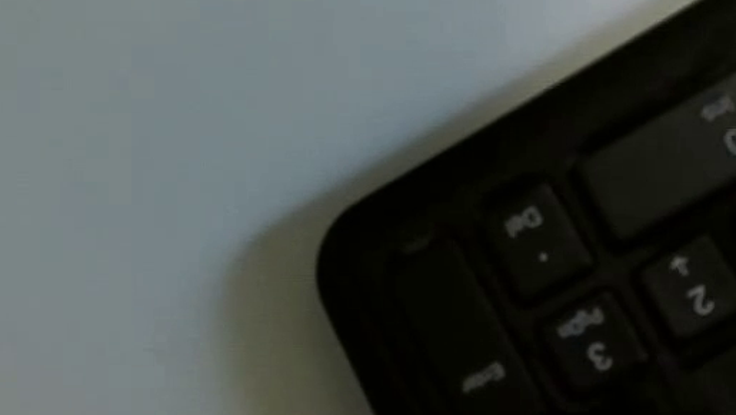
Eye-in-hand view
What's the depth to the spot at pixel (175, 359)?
About 20.9 cm.
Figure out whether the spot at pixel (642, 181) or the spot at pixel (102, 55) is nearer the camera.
The spot at pixel (642, 181), it seems.
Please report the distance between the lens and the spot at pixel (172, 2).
About 22.1 cm.
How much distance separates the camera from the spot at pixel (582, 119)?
Around 18.5 cm.
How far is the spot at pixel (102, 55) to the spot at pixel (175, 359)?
Best guess: 6.4 cm.
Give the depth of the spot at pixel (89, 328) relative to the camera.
21.4 cm from the camera.
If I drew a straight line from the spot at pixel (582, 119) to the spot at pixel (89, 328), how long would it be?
Approximately 10.5 cm.
